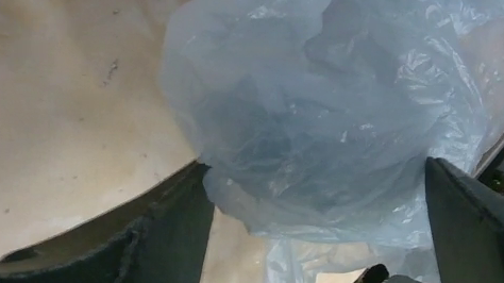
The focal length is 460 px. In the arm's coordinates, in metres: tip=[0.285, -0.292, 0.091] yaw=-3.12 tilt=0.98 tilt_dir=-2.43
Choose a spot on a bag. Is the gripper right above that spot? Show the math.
Bag: pixel (339, 66)
Where the gripper would land: (319, 168)
Error right in the picture ≈ 0.003 m
Error up in the picture ≈ 0.034 m
Picture right, in the arm's axes = (cos(yaw), sin(yaw)) = (cos(-3.12), sin(-3.12)) = (-1.000, -0.022)
Picture up, in the arm's axes = (-sin(yaw), cos(yaw)) = (0.022, -1.000)
Move = error right × picture right + error up × picture up = 0.003 × (-1.000, -0.022) + 0.034 × (0.022, -1.000) = (-0.002, -0.034) m
Goal = tip + move = (0.285, -0.292) + (-0.002, -0.034) = (0.283, -0.326) m
Distance to move = √((-0.002)² + (-0.034)²) = 0.034 m
Lined up (within 0.02 m)? 0.034 ≥ 0.02, so no
